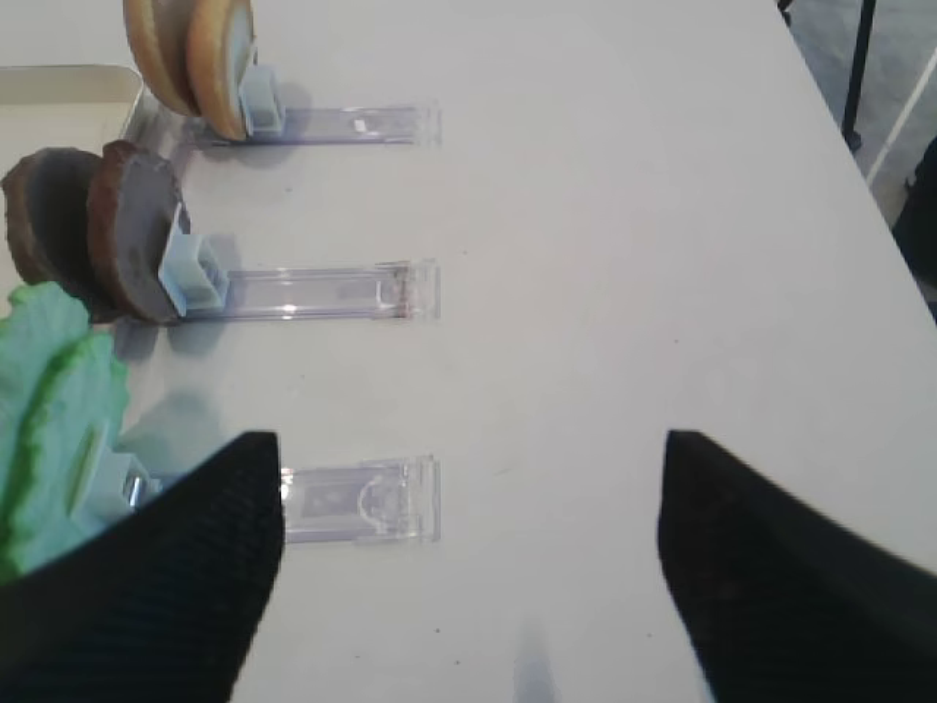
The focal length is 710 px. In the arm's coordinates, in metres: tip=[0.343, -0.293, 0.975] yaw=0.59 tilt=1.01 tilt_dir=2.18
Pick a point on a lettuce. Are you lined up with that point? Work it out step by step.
Lettuce: at (51, 410)
Where the gripper would land if it went straight down: (479, 685)
Offset right in the picture ≈ -0.130 m
Offset up in the picture ≈ 0.059 m
Picture right, in the arm's axes = (cos(yaw), sin(yaw)) = (cos(0.59), sin(0.59)) = (0.831, 0.556)
Picture up, in the arm's axes = (-sin(yaw), cos(yaw)) = (-0.556, 0.831)
Move = offset right × picture right + offset up × picture up = -0.130 × (0.831, 0.556) + 0.059 × (-0.556, 0.831) = (-0.141, -0.023) m
Goal = tip + move = (0.343, -0.293) + (-0.141, -0.023) = (0.202, -0.316) m
Length of the move = √((-0.141)² + (-0.023)²) = 0.143 m
Lined up (within 0.02 m)? 0.143 ≥ 0.02, so no
